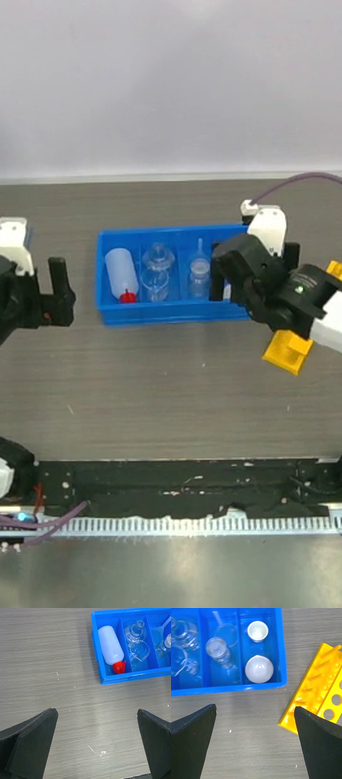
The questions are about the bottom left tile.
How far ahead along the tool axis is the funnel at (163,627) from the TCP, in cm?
~35.5 centimetres
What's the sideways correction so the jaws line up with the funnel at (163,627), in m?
0.205 metres right
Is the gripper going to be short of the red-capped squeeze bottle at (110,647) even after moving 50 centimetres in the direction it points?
no
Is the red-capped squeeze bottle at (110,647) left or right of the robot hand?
right
